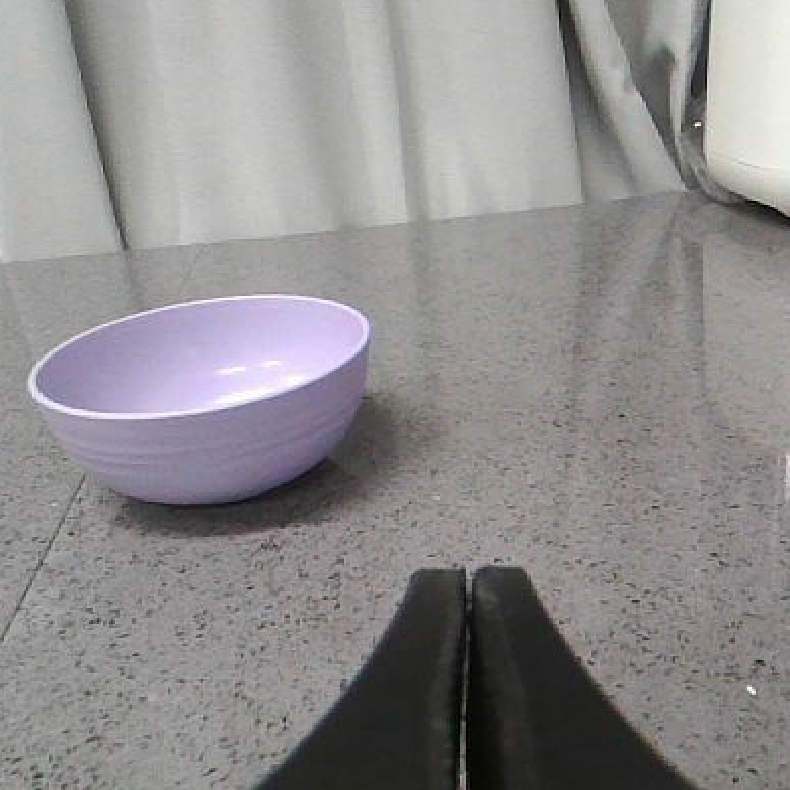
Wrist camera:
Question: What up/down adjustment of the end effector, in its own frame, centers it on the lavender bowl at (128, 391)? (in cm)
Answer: Down by 8.9 centimeters.

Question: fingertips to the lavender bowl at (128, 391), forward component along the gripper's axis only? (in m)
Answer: 0.316 meters.

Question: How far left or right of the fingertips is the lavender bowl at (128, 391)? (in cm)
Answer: Left by 14.8 centimeters.

